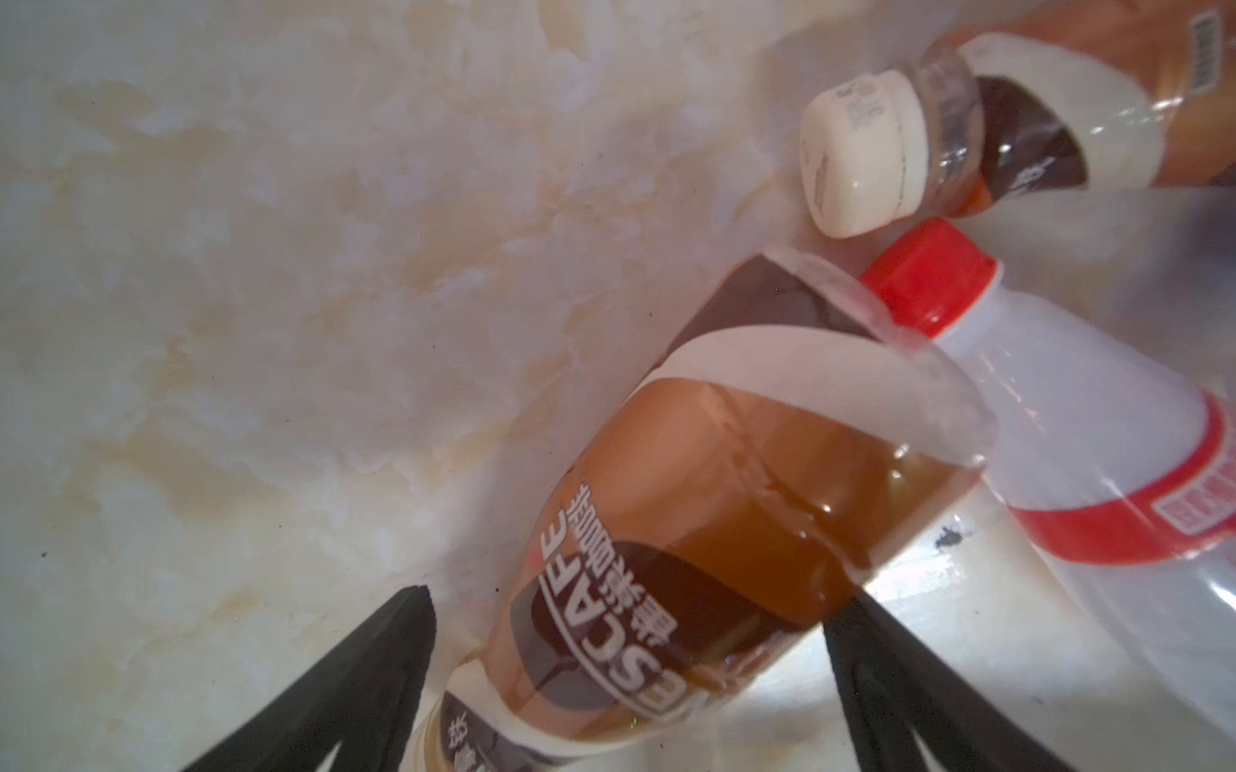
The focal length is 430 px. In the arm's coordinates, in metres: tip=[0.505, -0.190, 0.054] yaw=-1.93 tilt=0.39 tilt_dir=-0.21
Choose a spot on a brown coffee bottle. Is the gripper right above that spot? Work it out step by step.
Brown coffee bottle: at (702, 520)
Where the gripper would land: (621, 616)
Error right in the image ≈ 0.015 m
Error up in the image ≈ 0.027 m
Image right, in the arm's axes = (cos(yaw), sin(yaw)) = (cos(-1.93), sin(-1.93)) = (-0.352, -0.936)
Image up, in the arm's axes = (-sin(yaw), cos(yaw)) = (0.936, -0.352)
Move = error right × image right + error up × image up = 0.015 × (-0.352, -0.936) + 0.027 × (0.936, -0.352) = (0.020, -0.024) m
Goal = tip + move = (0.505, -0.190) + (0.020, -0.024) = (0.525, -0.214) m
Distance to move = √(0.020² + (-0.024)²) = 0.031 m
Lined up (within 0.02 m)? 0.031 ≥ 0.02, so no
